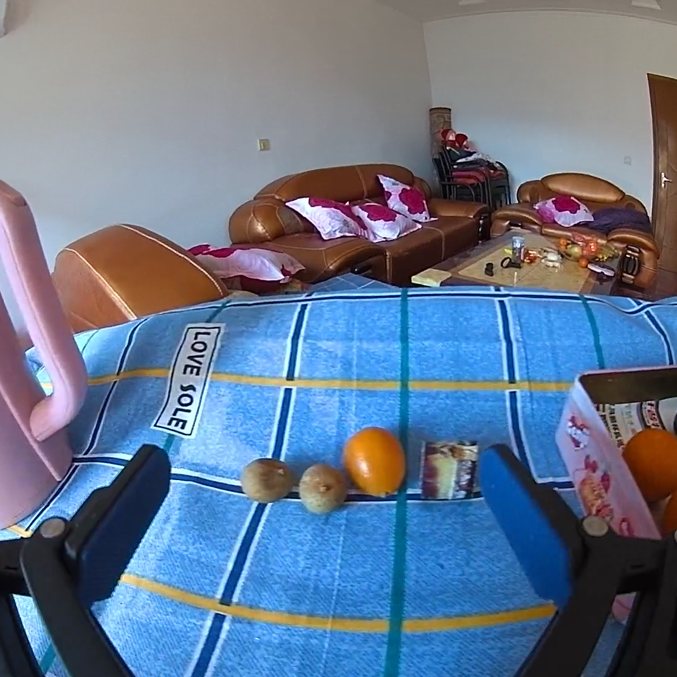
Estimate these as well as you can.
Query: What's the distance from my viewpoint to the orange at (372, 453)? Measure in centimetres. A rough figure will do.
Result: approx. 20 cm
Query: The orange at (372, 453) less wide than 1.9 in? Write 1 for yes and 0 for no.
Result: 1
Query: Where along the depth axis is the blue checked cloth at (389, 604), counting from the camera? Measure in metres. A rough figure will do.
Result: approx. 0.14 m
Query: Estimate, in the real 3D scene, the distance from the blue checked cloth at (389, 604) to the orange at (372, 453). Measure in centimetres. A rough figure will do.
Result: approx. 8 cm
